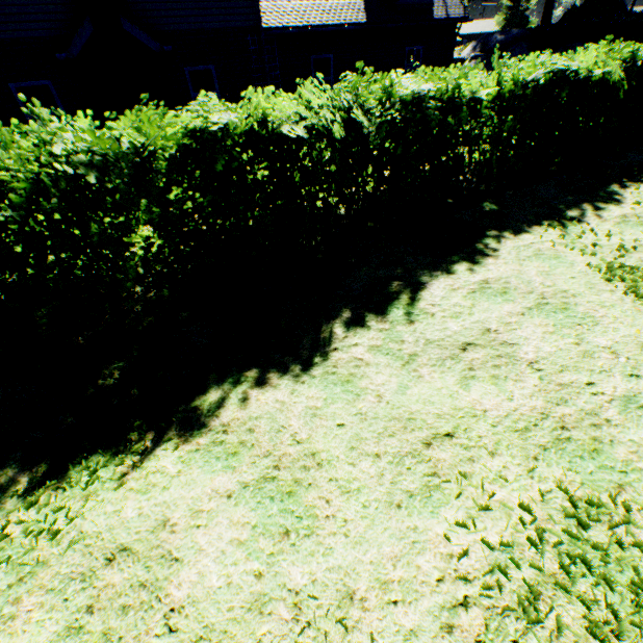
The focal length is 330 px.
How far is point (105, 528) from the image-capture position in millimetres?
2820

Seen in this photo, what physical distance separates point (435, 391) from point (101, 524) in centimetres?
340

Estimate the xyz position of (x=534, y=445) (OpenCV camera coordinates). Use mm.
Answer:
(1992, 1166, 3153)

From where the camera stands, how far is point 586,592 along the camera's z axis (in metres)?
2.27

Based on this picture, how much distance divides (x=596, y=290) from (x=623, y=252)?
1830 millimetres

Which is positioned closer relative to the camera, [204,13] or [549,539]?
[549,539]

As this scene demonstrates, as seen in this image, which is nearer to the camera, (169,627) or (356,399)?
(169,627)

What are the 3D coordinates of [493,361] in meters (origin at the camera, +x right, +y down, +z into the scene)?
(2.00, 0.47, 3.90)

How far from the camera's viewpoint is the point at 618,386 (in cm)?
342

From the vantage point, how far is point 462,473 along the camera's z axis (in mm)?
2998

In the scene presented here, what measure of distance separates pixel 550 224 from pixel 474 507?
223 inches

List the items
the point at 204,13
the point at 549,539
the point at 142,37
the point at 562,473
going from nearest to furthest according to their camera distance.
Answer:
the point at 549,539
the point at 562,473
the point at 142,37
the point at 204,13

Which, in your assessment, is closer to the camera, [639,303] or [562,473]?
[562,473]

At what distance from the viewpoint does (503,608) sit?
7.22 feet

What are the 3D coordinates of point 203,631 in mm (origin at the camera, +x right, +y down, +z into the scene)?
(-779, 2040, 2211)

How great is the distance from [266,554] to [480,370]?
2852mm

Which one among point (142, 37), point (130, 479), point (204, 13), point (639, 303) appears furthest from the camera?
point (204, 13)

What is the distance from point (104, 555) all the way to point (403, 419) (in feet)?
9.30

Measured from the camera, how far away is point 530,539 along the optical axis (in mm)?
2529

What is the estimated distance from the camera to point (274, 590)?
237 cm

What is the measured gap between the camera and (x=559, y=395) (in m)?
3.46

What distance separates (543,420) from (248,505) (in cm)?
291

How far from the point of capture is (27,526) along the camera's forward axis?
2.89 metres
